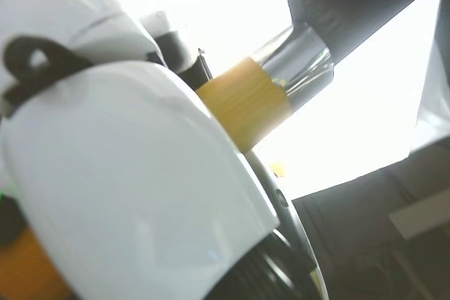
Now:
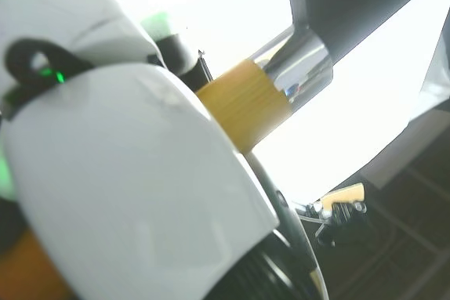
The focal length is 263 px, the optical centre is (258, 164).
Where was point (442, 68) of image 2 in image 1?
[442, 99]
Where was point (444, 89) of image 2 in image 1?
[446, 123]
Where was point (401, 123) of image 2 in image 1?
[396, 149]
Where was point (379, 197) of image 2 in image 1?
[404, 249]
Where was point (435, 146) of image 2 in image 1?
out of view
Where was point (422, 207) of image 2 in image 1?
out of view
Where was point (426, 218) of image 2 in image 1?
out of view
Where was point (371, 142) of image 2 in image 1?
[358, 159]
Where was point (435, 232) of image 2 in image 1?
out of view
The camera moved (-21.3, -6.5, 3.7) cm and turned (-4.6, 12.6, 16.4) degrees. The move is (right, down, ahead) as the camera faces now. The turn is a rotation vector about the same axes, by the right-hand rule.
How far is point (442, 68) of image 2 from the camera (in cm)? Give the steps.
In image 1: (442, 99)
Lens distortion: too large to triangulate
Estimated depth ≈ 59.8 cm
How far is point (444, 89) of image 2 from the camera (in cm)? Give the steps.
In image 1: (446, 123)
Lens distortion: too large to triangulate
Estimated depth ≈ 64.2 cm
